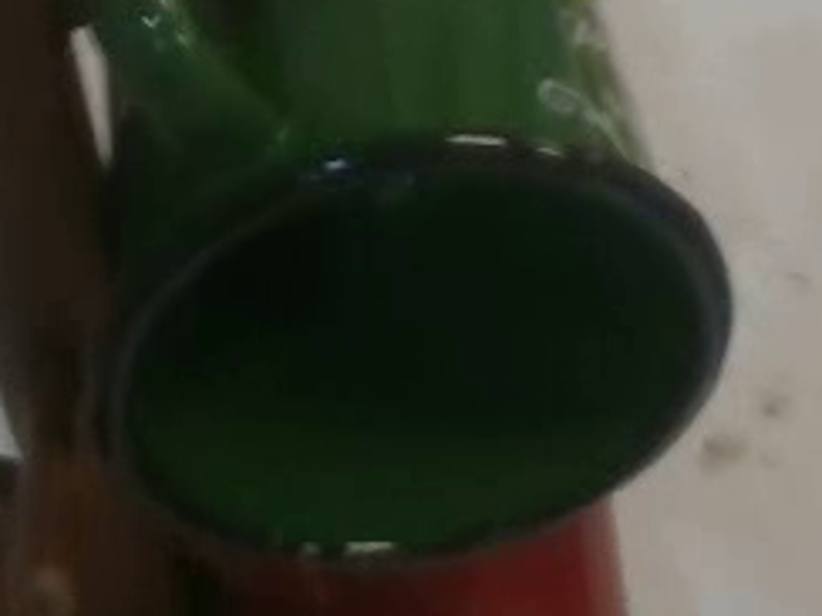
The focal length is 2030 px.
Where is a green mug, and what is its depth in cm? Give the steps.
Position in the image: (416, 318)
Opposite edges: (104, 201), (639, 165)
Apparent span = √((639 − 104)² + (201 − 165)²) = 536 px
Actual span ≈ 7.7 cm
Depth = focal length × actual span ÷ apparent span = 2030 × 7.7 ÷ 536 = 29.2 cm
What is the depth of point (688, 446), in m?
0.543
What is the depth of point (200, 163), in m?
0.261
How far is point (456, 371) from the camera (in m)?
0.317
